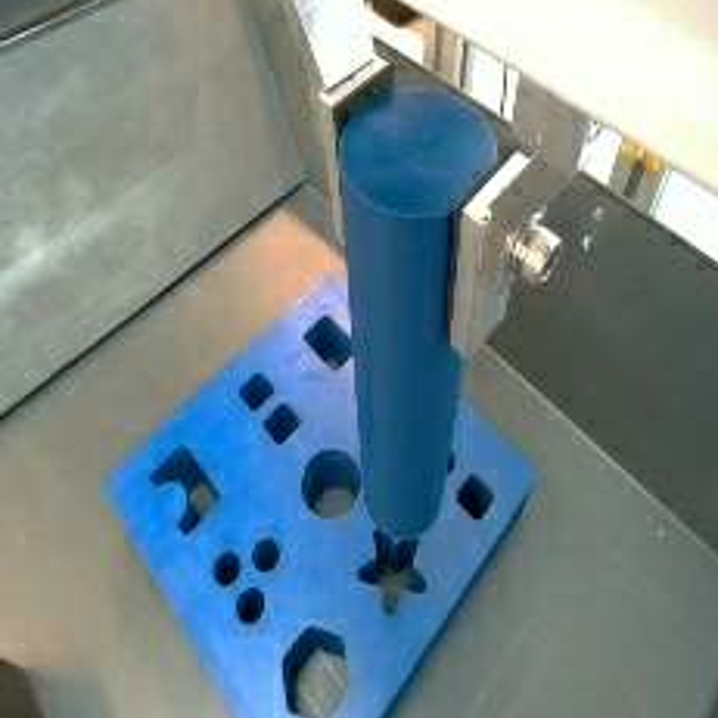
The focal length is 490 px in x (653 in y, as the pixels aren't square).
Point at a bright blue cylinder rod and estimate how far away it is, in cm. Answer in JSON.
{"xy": [411, 160], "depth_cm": 11.7}
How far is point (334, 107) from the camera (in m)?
0.122
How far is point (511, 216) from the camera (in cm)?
10.9
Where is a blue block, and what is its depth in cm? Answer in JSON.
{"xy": [219, 505], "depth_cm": 34.7}
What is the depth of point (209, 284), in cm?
50.7
